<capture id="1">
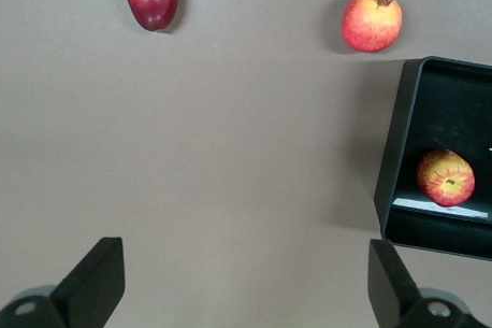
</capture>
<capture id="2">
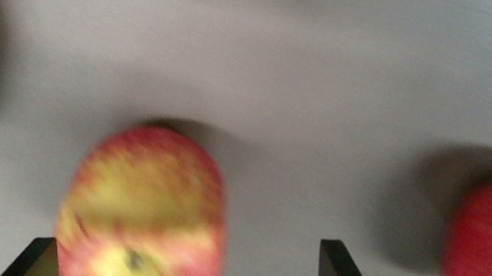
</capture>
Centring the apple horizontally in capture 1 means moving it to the left.
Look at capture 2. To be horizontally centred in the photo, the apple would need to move right.
